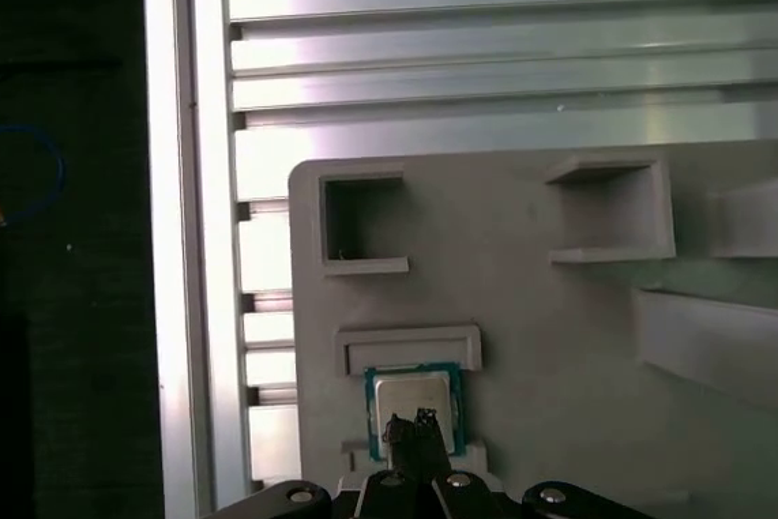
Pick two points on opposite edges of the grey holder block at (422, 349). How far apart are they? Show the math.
Actual span ~ 5.8 cm
Edges: (335, 353), (480, 347)
Apparent span = sqrt((480 - 335)**2 + (353 - 347)**2) = 145 px
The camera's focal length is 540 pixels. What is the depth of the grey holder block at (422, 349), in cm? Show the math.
Depth = focal length * actual span / apparent span = 540 * 5.8 / 145 = 21.6 cm
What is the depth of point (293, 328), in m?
0.226
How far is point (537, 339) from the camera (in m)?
0.225
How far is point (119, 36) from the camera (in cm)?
111.3
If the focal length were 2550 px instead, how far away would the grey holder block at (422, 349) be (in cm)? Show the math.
Depth = focal length * actual span / apparent span = 2550 * 5.8 / 145 = 102.0 cm
